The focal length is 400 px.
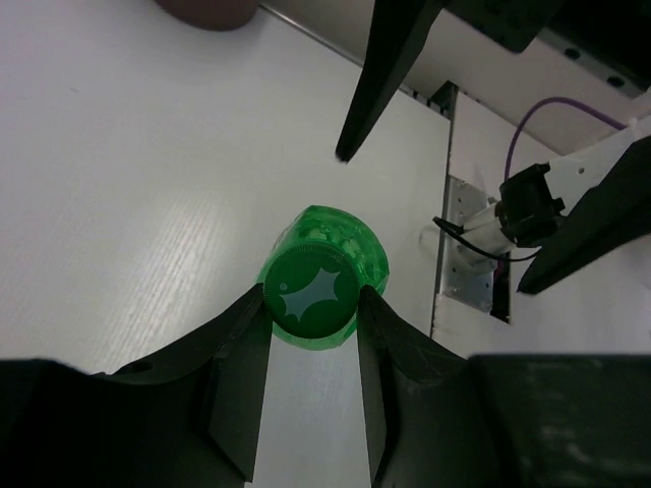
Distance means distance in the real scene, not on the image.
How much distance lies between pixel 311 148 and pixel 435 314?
0.270m

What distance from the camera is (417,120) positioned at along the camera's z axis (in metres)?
0.640

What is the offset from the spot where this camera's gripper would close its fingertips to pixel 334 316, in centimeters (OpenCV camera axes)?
(0.8, 0.3, -3.2)

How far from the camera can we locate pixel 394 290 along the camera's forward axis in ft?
1.644

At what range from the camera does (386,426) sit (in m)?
0.068

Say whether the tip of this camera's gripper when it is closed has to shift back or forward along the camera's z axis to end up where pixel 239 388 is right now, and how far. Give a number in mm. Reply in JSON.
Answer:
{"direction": "back", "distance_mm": 55}

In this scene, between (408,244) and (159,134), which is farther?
(408,244)

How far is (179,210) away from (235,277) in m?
0.091

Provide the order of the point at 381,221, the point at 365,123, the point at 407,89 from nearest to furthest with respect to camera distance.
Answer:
the point at 365,123
the point at 381,221
the point at 407,89

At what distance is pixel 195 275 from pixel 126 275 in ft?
0.207

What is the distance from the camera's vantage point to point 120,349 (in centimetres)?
35.1

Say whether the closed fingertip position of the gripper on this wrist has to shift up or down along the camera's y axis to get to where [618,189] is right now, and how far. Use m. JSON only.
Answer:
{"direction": "up", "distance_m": 0.038}

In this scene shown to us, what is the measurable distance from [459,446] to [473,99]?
78.0cm

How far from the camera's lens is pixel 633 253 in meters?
0.781

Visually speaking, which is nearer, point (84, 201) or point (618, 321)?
point (84, 201)

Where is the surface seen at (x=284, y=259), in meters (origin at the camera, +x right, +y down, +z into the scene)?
(-0.013, 0.004, 0.117)

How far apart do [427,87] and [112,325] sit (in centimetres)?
63.7

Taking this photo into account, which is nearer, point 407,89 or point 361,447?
point 361,447

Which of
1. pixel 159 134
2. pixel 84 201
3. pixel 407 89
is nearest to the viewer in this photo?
pixel 84 201

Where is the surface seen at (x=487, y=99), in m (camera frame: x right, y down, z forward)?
(0.288, -0.265, 0.720)

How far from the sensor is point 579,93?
67.2 centimetres

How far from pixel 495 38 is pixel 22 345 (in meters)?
0.394

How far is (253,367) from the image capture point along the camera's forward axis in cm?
11.1

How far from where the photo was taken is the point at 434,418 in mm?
49

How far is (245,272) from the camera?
426mm

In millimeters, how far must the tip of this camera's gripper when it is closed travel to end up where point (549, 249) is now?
94

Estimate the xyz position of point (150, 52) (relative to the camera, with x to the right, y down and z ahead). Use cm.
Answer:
(-21.4, -23.0, 47.2)
